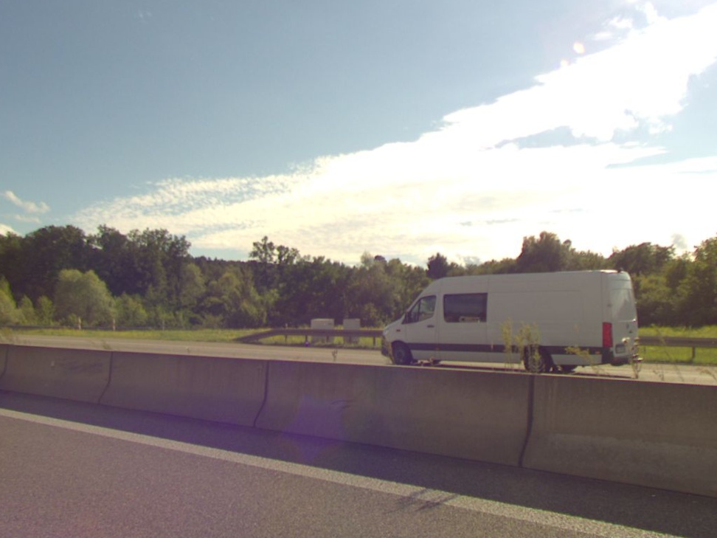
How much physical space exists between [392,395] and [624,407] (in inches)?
93.2

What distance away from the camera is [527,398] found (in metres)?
6.65

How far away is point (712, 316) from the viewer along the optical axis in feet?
52.8

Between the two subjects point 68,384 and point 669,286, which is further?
point 669,286

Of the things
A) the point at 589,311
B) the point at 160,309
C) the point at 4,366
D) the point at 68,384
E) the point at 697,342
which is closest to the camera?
the point at 68,384

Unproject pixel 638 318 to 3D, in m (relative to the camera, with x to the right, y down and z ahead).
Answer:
(6.43, 1.12, 17.10)

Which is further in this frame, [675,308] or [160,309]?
[160,309]

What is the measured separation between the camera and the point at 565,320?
718 inches

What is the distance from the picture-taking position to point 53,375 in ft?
39.8

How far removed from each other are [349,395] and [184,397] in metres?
2.85

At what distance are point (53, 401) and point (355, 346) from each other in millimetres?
19657

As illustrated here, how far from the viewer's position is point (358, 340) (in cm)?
3272

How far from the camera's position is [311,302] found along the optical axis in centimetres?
7871

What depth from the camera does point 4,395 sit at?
12189 millimetres

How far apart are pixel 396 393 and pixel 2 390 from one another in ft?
27.9

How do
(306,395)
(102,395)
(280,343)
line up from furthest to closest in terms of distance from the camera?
(280,343)
(102,395)
(306,395)

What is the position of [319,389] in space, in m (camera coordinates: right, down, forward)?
(-0.44, 1.33, 8.30)

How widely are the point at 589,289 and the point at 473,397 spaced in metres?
11.8

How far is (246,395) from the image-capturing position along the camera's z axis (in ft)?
29.7

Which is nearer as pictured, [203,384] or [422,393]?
[422,393]

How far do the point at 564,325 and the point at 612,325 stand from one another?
1.19m

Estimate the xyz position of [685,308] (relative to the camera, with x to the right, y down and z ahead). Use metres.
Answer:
(7.24, 0.87, 16.49)

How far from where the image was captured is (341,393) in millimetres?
8074
